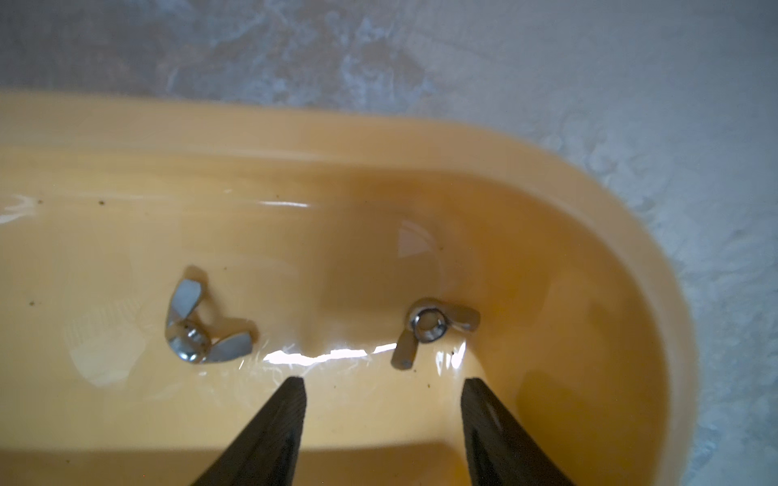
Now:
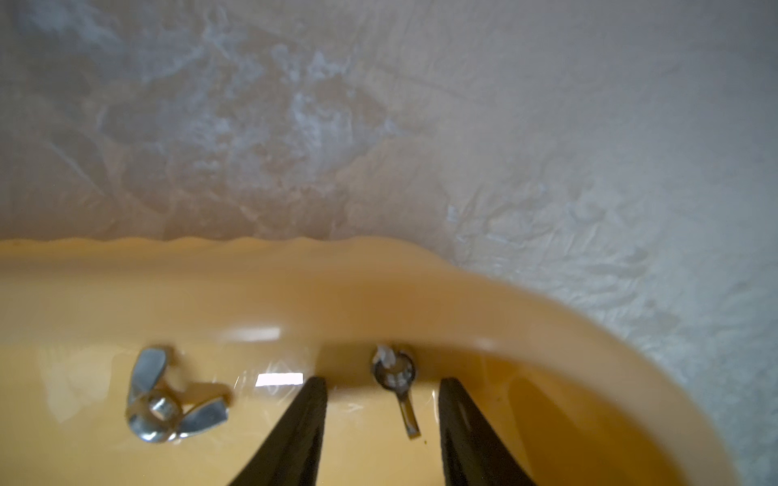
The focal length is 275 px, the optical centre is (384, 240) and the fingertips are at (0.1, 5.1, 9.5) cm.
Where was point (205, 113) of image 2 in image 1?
[264, 74]
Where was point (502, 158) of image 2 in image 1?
[526, 114]
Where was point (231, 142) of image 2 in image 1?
[286, 100]
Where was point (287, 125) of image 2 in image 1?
[336, 85]
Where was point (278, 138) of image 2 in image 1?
[328, 97]
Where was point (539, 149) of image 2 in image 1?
[558, 106]
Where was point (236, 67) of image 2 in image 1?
[293, 32]
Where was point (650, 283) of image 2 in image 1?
[657, 231]
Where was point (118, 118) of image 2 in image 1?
[187, 79]
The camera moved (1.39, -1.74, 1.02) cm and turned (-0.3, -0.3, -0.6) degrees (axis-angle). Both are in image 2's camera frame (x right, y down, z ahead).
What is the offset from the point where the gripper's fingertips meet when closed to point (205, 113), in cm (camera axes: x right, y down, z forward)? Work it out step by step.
In image 1: (264, 74)
Lens distortion: small
With the camera's turn undone = (264, 74) rotated by (0.3, 0.3, 0.6) degrees = (267, 71)
Parallax in x = 267 - 205 = 62 px
Pixels from centre = 267 - 384 = -117 px
Depth = (focal length × move right - pixels from centre × move ahead) / parallax = (275 × 1.39 - (-117) × 1.02) / 62 = (382.25 - (-119.34)) / 62 = 501.59 / 62 = 8.1 cm
Right of the camera ≈ -5.3 cm
Down from the camera ≈ -3.5 cm
From the fingertips = (right, down, depth) - fingertips = (-5.3, -3.5, 8.1) - (0.1, 5.1, 9.5) = (-5.4, -8.6, -1.4) cm
Between the fingers? no
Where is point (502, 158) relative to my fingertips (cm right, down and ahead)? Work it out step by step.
In image 1: (526, 114)
Lens distortion: small, but non-square pixels can throw off triangulation
Depth by eye ≈ 8.7 cm
Right of the camera ≈ 3.8 cm
Down from the camera ≈ -2.4 cm
From the fingertips = (right, down, depth) - fingertips = (3.8, -2.4, 8.7) - (0.1, 5.1, 9.5) = (3.7, -7.5, -0.8) cm
Between the fingers? no
